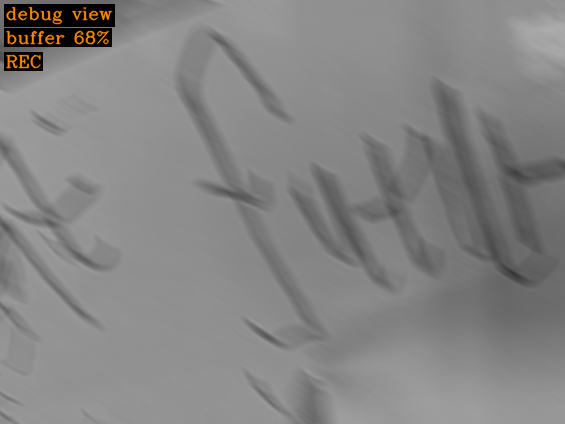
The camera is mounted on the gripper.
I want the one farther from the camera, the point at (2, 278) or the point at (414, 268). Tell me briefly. The point at (2, 278), by depth.
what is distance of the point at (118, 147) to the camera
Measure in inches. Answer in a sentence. Its depth is about 5.8 inches.
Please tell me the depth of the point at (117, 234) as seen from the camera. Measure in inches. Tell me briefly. Somewhere near 6.3 inches.
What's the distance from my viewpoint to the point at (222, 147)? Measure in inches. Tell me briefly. About 5.6 inches.
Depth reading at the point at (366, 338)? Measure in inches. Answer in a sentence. I'd estimate 6.6 inches.
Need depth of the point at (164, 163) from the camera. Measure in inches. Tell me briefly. Depth: 5.8 inches.
